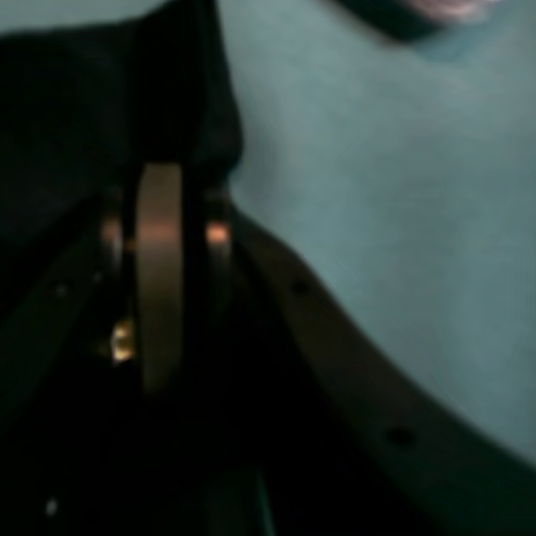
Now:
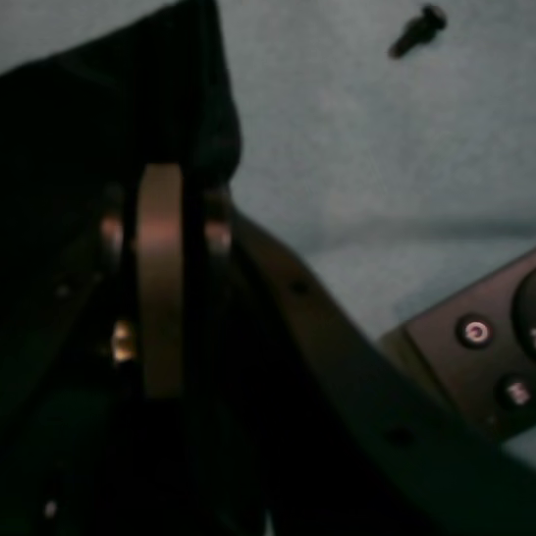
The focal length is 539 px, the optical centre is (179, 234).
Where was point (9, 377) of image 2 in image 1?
on the gripper
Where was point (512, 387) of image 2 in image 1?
out of view
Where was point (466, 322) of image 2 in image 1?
out of view
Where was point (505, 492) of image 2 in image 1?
on the gripper
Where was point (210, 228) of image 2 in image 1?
on the gripper
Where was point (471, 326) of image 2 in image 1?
out of view
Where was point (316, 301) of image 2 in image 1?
on the gripper
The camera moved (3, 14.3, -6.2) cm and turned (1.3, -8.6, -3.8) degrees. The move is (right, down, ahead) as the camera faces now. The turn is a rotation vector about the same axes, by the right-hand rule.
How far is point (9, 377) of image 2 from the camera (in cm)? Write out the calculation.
Match in image 1: it moves with the camera, so can't triangulate
Depth ~ 6.8 cm
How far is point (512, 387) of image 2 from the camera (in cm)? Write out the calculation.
Match in image 1: out of view, so can't triangulate
Depth ~ 14.4 cm
